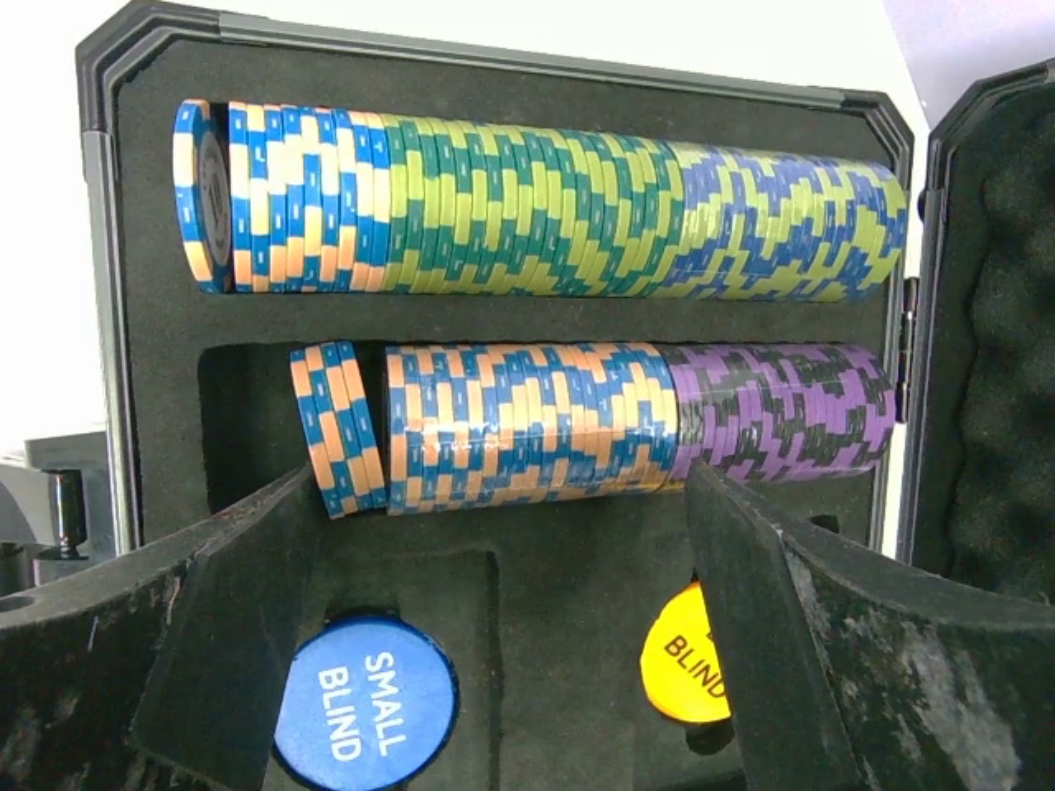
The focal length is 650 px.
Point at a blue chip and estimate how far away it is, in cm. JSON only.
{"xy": [368, 712], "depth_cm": 17.5}
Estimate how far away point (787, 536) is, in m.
0.10
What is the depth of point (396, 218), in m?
0.13
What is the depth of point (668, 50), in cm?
21.4
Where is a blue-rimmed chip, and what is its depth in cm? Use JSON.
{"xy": [200, 172], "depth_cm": 12.4}
